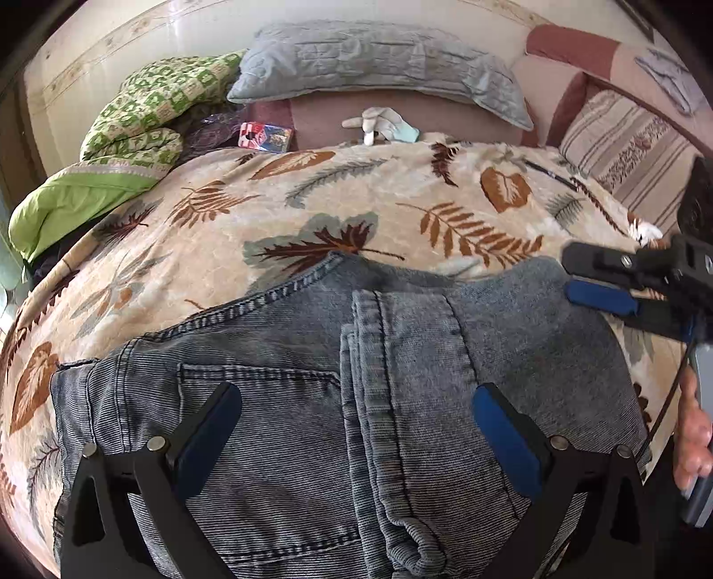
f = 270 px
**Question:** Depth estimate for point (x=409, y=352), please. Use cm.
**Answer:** The z-distance from the camera to point (x=409, y=352) is 15.5 centimetres.

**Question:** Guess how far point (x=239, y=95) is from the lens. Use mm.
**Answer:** The camera sees point (x=239, y=95) at a depth of 342 millimetres.

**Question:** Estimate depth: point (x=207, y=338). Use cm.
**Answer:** The range from the camera to point (x=207, y=338) is 15.9 centimetres.

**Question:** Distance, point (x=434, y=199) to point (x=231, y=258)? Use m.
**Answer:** Point (x=434, y=199) and point (x=231, y=258) sit about 0.262 metres from each other.

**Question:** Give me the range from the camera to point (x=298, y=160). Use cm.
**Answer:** The camera sees point (x=298, y=160) at a depth of 44.5 centimetres.

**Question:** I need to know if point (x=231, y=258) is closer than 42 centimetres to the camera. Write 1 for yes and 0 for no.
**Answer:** 1

